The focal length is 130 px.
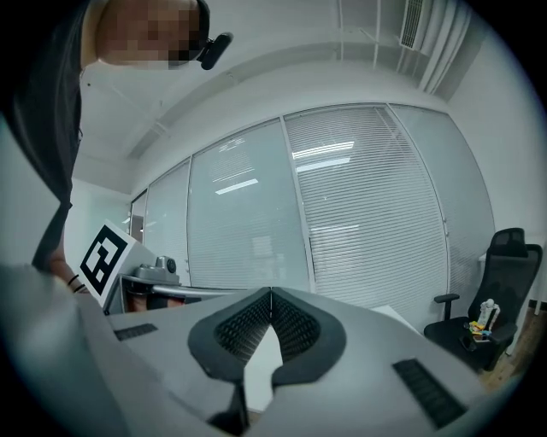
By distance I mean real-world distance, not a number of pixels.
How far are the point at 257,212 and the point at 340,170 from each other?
2.188 ft

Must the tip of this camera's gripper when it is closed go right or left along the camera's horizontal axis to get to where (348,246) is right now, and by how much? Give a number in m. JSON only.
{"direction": "right", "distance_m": 0.477}

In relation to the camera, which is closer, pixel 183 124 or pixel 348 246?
pixel 348 246

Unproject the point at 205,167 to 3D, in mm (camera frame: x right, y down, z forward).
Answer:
(-687, -535, 1160)

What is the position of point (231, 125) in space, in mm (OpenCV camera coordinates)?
(-451, -1010, 1154)

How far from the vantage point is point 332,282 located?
2.405ft

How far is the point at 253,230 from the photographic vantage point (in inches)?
35.93

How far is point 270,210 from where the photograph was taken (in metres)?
0.90

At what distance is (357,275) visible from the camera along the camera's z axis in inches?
27.26

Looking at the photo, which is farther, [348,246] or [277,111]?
[277,111]

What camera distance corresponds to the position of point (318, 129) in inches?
35.76

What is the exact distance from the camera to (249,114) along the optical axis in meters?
1.12

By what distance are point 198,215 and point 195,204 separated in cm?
13.0

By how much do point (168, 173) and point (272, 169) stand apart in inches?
57.05

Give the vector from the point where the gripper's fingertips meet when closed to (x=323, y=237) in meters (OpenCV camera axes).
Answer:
(0.326, 0.057, 0.686)

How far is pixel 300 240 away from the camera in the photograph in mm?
820

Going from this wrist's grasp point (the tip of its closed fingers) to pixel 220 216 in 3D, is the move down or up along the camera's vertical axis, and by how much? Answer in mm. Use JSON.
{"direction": "up", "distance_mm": 88}

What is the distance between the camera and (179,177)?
1268mm

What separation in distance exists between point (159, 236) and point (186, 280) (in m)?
0.69

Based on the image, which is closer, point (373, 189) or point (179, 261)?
point (373, 189)

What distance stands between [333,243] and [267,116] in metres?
1.27

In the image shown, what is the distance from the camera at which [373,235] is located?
0.70 metres

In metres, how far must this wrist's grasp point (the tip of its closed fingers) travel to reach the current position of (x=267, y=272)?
0.80

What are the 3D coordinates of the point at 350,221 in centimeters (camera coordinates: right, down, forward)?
(49.5, 0.6, 75.7)

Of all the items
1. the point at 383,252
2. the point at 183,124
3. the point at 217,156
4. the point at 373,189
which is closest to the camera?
the point at 383,252

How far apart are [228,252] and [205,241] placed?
25.5 centimetres

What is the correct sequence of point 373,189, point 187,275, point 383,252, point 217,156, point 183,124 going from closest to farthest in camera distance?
point 383,252
point 373,189
point 187,275
point 217,156
point 183,124
